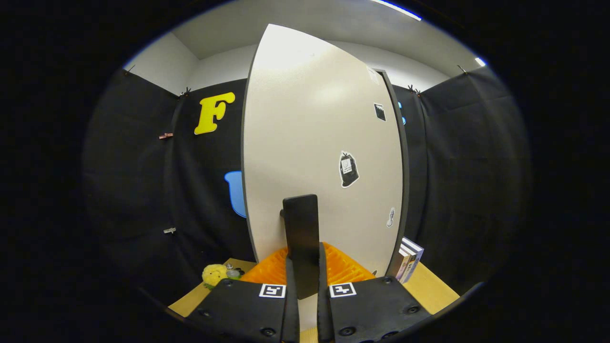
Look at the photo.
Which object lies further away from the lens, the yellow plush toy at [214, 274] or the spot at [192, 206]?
I think the spot at [192, 206].

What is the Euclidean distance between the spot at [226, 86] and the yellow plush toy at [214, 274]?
Close to 120.3 centimeters.

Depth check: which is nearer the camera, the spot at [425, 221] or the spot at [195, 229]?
Should be the spot at [195, 229].

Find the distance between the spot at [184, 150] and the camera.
Approximately 66.6 centimeters.

